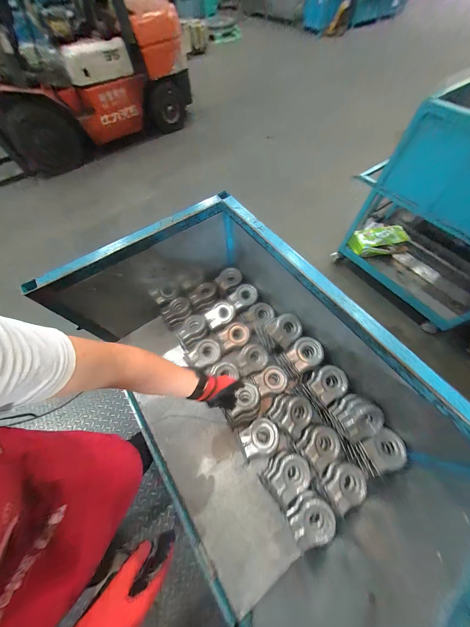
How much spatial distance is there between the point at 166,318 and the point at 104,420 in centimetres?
63.4

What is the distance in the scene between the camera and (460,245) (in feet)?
4.459

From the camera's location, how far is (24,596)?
356 millimetres

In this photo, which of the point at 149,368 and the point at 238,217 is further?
the point at 238,217

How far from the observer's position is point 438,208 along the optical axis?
47.70 inches

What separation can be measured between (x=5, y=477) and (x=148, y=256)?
22.18 inches

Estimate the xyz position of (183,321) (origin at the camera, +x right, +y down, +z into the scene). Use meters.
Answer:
(-0.211, 0.032, 0.834)

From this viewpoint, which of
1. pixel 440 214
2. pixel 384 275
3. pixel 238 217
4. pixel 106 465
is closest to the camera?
pixel 106 465

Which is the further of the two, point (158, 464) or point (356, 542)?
point (158, 464)

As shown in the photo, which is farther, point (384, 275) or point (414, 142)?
point (384, 275)

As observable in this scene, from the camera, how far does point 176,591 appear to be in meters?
0.738

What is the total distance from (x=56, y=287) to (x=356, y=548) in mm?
988

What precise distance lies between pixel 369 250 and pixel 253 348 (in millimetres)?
1334

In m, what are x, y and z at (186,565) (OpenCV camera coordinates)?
(-0.186, 0.957, 0.774)

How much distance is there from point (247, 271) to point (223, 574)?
3.160ft

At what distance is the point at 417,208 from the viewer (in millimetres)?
1247

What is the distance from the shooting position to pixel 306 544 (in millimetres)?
539

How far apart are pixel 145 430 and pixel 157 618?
2.155 ft

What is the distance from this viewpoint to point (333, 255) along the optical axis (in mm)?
1737

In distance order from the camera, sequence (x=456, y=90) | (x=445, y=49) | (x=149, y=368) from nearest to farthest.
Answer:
1. (x=149, y=368)
2. (x=456, y=90)
3. (x=445, y=49)

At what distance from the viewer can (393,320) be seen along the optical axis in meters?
1.633

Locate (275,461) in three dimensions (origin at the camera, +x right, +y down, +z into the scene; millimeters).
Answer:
(126, 459, 631)

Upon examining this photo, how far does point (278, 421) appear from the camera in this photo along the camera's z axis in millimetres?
661
